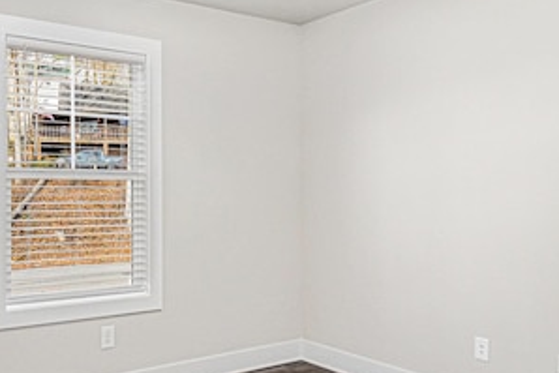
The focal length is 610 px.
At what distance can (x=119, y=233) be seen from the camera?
3.65 m

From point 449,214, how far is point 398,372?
103 cm

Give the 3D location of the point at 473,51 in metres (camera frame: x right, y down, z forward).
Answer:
(1.02, -0.73, 3.62)

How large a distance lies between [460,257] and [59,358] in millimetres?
2331

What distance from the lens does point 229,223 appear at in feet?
13.5

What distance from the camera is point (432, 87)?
382cm

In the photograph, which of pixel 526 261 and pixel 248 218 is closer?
pixel 526 261

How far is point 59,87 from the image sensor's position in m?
3.35

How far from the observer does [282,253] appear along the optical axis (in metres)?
4.45

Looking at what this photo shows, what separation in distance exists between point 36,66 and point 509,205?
265cm

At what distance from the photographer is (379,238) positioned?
13.4 ft

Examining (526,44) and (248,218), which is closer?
(526,44)

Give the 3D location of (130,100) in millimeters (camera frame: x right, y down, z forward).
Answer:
(-930, -535, 3690)

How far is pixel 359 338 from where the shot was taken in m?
4.17

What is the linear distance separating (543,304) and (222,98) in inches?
86.5

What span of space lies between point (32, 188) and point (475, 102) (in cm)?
250

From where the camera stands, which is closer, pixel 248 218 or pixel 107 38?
pixel 107 38

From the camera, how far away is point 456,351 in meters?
3.64

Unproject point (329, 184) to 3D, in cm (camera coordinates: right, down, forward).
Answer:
(32, -1, 442)

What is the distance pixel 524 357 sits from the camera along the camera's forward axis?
3.36 metres

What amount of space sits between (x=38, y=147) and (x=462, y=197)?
7.88 feet
